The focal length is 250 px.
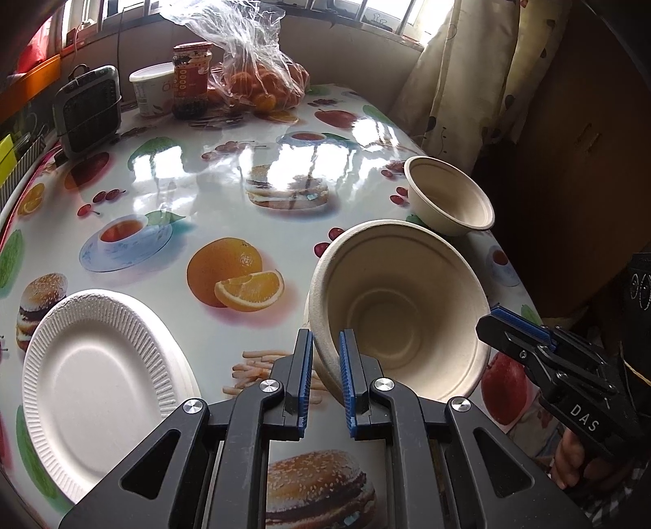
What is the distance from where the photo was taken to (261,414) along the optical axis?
0.07 metres

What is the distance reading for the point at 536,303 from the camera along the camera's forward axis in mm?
712

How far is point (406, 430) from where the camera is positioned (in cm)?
5.8

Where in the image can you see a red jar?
[191,73]

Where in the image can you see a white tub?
(153, 88)

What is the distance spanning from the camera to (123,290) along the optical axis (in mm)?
159

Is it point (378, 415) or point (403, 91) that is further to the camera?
point (403, 91)

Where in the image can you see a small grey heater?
(88, 110)

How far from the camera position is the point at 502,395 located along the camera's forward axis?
189mm

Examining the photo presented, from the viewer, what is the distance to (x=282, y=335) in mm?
179

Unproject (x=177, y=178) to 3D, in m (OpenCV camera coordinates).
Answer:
(-0.167, -0.108, 0.236)

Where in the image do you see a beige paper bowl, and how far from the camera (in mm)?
[399,309], 190 mm

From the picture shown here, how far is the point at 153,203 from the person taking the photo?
0.690 feet

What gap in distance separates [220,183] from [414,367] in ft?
0.85

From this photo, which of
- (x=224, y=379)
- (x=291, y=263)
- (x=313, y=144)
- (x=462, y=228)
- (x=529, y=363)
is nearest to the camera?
(x=529, y=363)

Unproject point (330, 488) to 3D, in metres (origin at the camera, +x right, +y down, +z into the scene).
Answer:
(0.005, 0.148, 0.124)

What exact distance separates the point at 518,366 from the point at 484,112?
0.54m

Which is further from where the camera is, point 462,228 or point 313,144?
point 313,144

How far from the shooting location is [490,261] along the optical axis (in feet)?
0.93

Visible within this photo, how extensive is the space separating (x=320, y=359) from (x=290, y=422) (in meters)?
0.05

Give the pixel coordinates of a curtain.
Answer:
(468, 81)

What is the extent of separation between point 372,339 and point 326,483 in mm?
113
